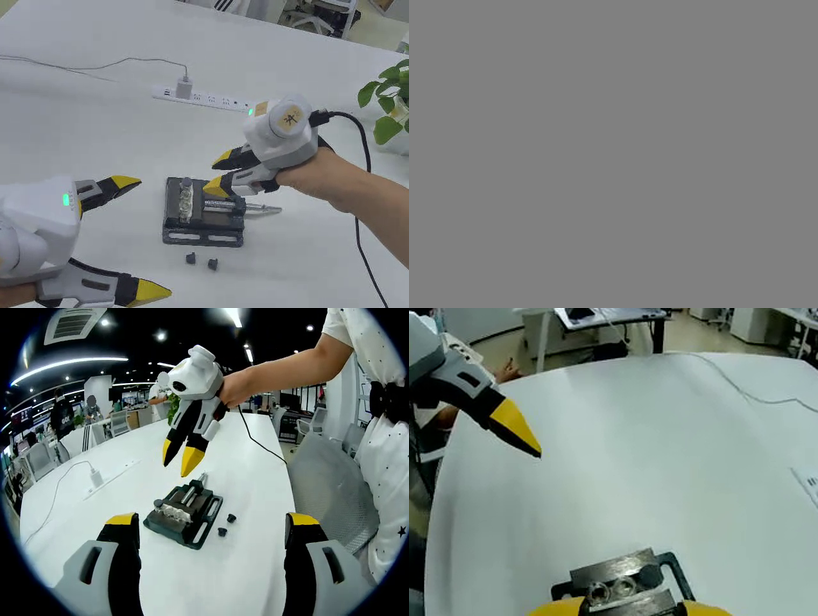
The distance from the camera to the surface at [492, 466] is 358 millimeters.
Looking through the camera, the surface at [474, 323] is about 3179 millimeters away.
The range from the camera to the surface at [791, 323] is 2572 millimeters.
